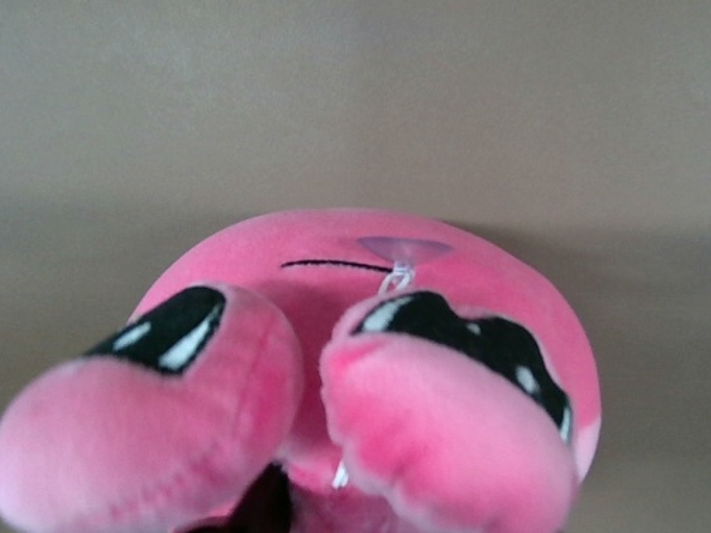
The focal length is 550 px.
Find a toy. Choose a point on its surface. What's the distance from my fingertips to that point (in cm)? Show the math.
Where the fingertips would meet: pixel (383, 494), depth ≈ 16.4 cm
Toy: pixel (377, 353), depth ≈ 9.9 cm
Forward = object depth − fingertip depth = 9.9 − 16.4 = -6.5 cm
Right of the fingertips ≈ 0.3 cm
Down from the fingertips ≈ -4.9 cm
Distance = √(forward² + right² + down²) = √((-6.5)² + 0.3² + (-4.9)²) = 8.1 cm
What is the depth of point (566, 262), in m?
0.26
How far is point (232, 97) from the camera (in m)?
0.25
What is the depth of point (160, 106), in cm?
24.9
